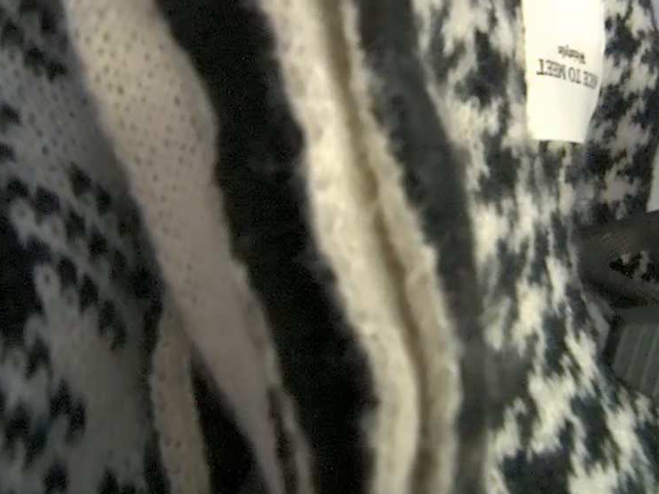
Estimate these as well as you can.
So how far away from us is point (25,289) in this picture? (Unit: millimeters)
81

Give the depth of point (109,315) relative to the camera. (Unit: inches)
3.6

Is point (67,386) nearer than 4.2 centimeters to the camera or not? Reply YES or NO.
NO

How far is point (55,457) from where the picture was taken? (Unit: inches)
3.1

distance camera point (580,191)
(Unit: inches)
7.0

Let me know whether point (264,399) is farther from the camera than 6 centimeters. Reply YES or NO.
YES

